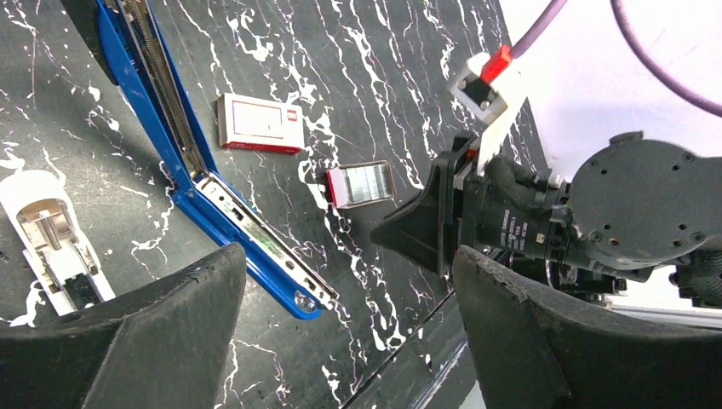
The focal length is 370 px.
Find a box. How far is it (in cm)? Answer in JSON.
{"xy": [259, 123], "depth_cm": 29.0}
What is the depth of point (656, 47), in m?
0.553
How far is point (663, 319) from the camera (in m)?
0.684
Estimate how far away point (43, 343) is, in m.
0.053
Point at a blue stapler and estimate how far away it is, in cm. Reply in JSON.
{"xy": [116, 23], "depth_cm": 15.4}
